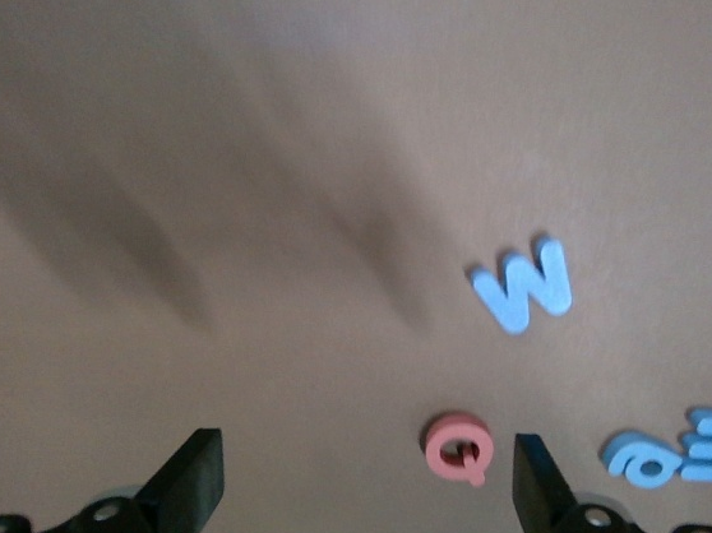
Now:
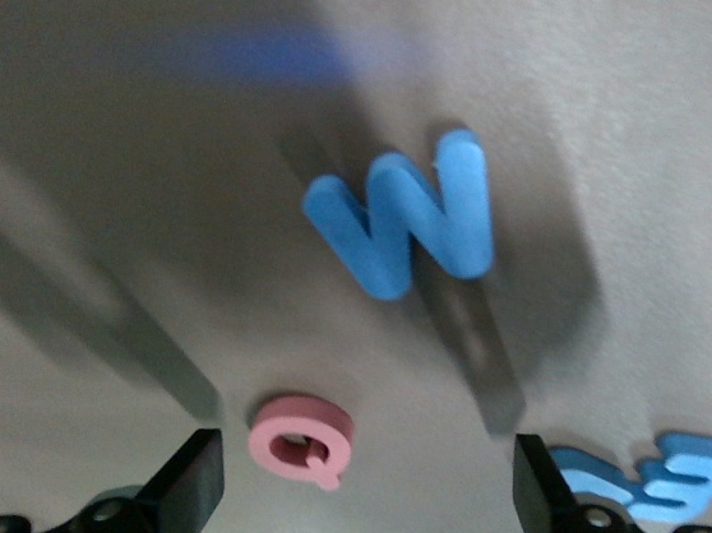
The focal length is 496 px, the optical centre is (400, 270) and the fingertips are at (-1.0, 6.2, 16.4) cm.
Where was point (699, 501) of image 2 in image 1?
out of view
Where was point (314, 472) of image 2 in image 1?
[467, 471]
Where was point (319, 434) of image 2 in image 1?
[475, 434]
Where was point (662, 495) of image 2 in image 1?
[702, 455]
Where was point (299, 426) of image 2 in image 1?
[462, 430]
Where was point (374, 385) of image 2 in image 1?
[505, 394]
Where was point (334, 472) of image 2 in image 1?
[482, 469]
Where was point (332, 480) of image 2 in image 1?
[480, 476]
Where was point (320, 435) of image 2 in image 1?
[476, 435]
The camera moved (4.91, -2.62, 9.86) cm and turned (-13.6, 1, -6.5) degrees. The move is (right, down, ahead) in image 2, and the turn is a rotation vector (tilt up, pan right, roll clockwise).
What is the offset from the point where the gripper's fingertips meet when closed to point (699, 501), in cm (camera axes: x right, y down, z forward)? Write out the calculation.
In image 1: out of view, so can't triangulate
Depth by eye ≈ 16.0 cm
Right of the camera ≈ 9.8 cm
Down from the camera ≈ 7.6 cm
From the fingertips = (right, down, depth) - fingertips = (9.8, 7.6, 16.0) - (-1.0, 6.2, 16.4) = (10.8, 1.4, -0.4) cm
Would the fingertips close on that exact spot? no
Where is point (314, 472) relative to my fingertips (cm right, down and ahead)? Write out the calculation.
In image 1: (467, 471)
Lens distortion: small
Without the rotation = (467, 471) rotated by (13.6, -1, 6.5) degrees = (439, 349)
Shift in x = 439 - 314 = 125 px
Pixels from centre = 439 - 400 = 39 px
Depth = (focal length · move right - pixels from centre · move ahead) / shift = (496 · 4.91 - 39 · 9.86) / 125 = (2435.36 - 384.54) / 125 = 2050.82 / 125 = 16.4 cm
Right of the camera = (x - centre x) · depth / focal length = (314 - 400) · 16.4 / 496 = -2.8 cm
Down from the camera = (y - centre y) · depth / focal length = (472 - 270) · 16.4 / 496 = 6.7 cm
From the fingertips = (right, down, depth) - fingertips = (-2.8, 6.7, 16.4) - (-1.0, 6.2, 16.4) = (-1.8, 0.5, 0.0) cm
Would the fingertips close on that exact spot? yes
